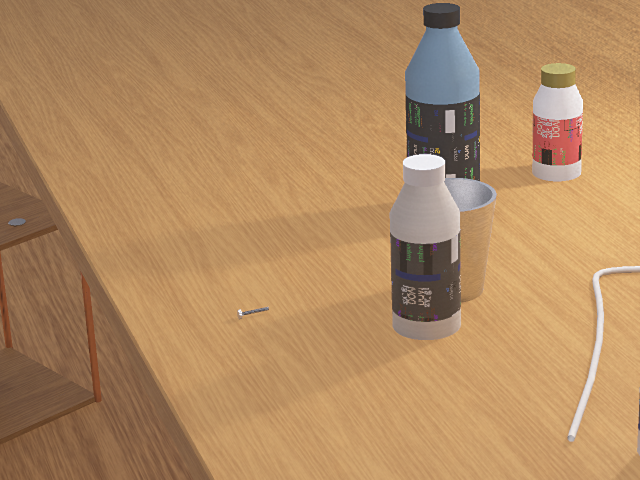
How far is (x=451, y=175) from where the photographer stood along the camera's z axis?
1.411m

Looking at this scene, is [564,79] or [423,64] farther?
[564,79]

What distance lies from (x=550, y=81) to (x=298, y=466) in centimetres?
52.8

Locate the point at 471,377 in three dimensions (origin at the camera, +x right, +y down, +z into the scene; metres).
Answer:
(0.106, 0.096, 1.185)

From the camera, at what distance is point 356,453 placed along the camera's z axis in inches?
43.23

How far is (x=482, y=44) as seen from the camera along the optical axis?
1877 mm

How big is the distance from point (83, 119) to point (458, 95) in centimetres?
47.5

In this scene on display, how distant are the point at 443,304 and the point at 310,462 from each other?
194mm

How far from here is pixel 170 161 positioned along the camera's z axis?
5.214ft

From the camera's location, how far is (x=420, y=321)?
1233 mm

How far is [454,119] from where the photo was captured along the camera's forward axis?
1392 mm

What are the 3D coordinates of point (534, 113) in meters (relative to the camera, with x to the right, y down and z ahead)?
(0.189, -0.112, 1.497)

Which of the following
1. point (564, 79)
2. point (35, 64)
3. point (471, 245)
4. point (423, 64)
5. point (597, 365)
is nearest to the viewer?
point (597, 365)

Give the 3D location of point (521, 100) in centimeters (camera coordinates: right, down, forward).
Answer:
(20.2, -14.0, 170.4)

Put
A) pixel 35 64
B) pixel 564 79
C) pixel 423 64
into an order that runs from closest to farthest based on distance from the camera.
1. pixel 423 64
2. pixel 564 79
3. pixel 35 64

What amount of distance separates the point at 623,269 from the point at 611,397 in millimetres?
197

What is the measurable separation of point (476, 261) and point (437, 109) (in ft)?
0.542

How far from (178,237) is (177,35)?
57.9 centimetres

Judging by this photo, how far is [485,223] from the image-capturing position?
1.268m

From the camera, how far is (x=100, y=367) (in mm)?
2817

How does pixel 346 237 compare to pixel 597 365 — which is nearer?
pixel 597 365

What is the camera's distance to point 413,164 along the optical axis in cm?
120.5
